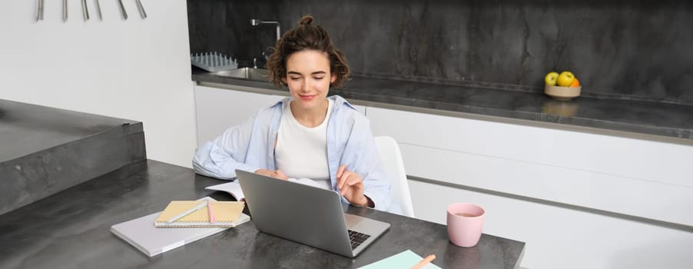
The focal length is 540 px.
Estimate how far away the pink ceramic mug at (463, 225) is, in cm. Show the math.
Edge pixels: (465, 202), (465, 247)
True size: about 9.0 cm
Apparent size = 247 - 202 = 45 px
Distance = focal length * true size / apparent size = 540 * 9.0 / 45 = 108.0 cm
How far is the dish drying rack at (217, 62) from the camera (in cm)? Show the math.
Edge pixels: (191, 63), (237, 60)
True size: about 28.3 cm
Apparent size = sqrt((237 - 191)^2 + (63 - 60)^2) = 46 px
Distance = focal length * true size / apparent size = 540 * 28.3 / 46 = 332.2 cm
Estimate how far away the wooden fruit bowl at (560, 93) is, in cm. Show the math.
Edge pixels: (543, 91), (581, 93)
True size: about 16.9 cm
Apparent size = sqrt((581 - 543)^2 + (93 - 91)^2) = 38 px
Distance = focal length * true size / apparent size = 540 * 16.9 / 38 = 240.2 cm
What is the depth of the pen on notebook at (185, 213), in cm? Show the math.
Edge pixels: (167, 222), (207, 202)
True size: about 10.1 cm
Apparent size = sqrt((207 - 167)^2 + (222 - 202)^2) = 45 px
Distance = focal length * true size / apparent size = 540 * 10.1 / 45 = 121.2 cm
